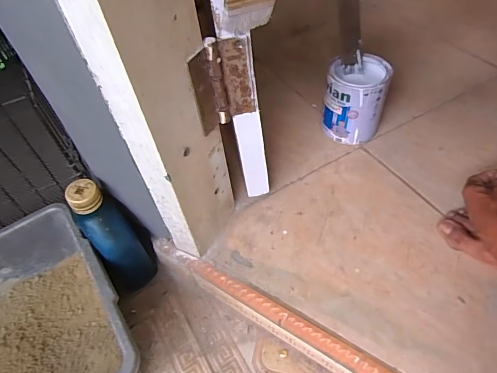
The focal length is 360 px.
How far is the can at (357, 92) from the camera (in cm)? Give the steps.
Edges: (366, 53), (341, 143)
Real span: about 16.7 cm
Span in the image = sqrt((366 - 341)^2 + (143 - 53)^2) = 93 px
Depth = focal length * real span / span in the image = 360 * 16.7 / 93 = 64.6 cm
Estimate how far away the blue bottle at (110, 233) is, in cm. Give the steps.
Edges: (73, 181), (145, 285)
Real span: about 18.6 cm
Span in the image = sqrt((145 - 73)^2 + (285 - 181)^2) = 126 px
Depth = focal length * real span / span in the image = 360 * 18.6 / 126 = 53.1 cm
